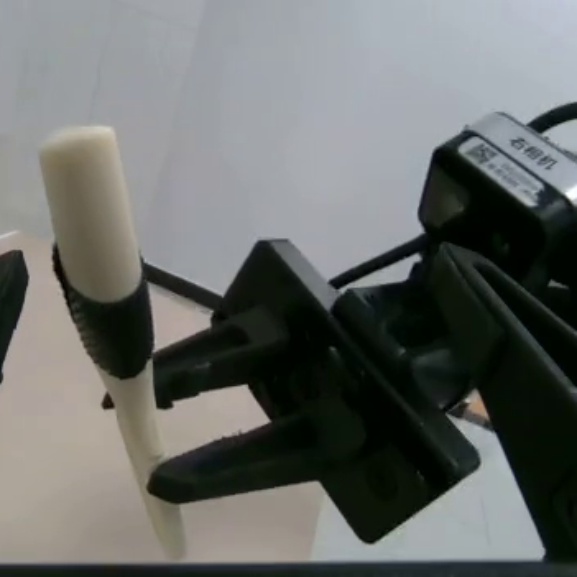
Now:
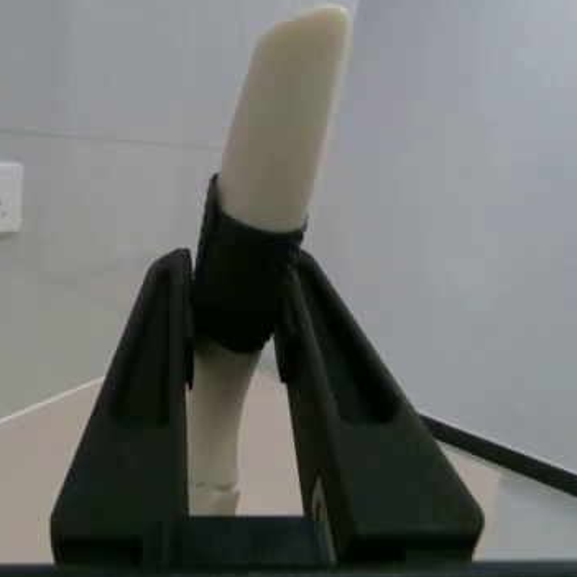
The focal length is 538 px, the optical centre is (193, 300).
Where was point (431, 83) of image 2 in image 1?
out of view
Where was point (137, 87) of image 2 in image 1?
out of view
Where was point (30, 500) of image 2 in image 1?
out of view
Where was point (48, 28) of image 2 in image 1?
out of view
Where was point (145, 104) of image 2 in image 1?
out of view
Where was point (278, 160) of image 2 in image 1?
moved
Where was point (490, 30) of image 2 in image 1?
out of view
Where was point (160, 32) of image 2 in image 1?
out of view
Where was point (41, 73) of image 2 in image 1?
out of view
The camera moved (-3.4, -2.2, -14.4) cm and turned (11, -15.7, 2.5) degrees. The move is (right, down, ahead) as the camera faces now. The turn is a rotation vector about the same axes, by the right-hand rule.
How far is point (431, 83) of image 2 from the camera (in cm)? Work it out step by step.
Same point in image 1: out of view, so can't triangulate
Estimated depth ≈ 136.4 cm
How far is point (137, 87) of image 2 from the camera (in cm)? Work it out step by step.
Same point in image 1: out of view, so can't triangulate
Estimated depth ≈ 82.2 cm
